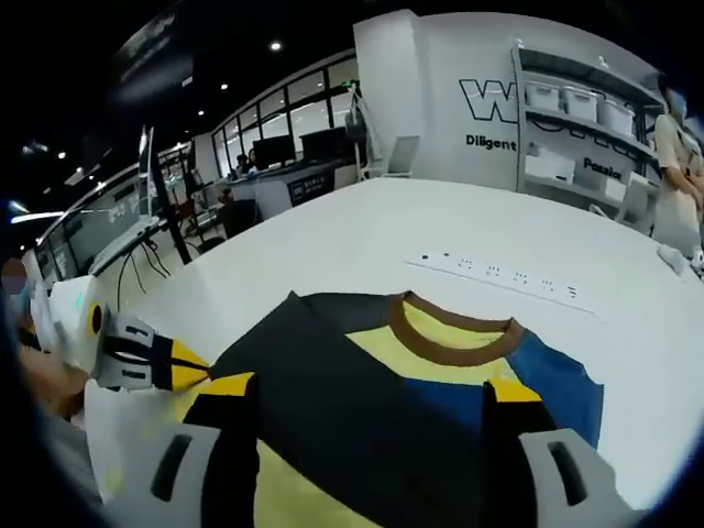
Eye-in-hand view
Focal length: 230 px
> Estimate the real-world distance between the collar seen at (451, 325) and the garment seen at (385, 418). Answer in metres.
0.114m.
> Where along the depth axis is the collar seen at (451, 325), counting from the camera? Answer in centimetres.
21.5cm.
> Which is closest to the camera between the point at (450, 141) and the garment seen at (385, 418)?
The garment seen at (385, 418).
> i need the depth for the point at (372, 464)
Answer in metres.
0.114m.
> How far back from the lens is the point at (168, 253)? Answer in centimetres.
292.9cm.
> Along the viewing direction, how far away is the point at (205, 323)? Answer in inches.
10.2in.
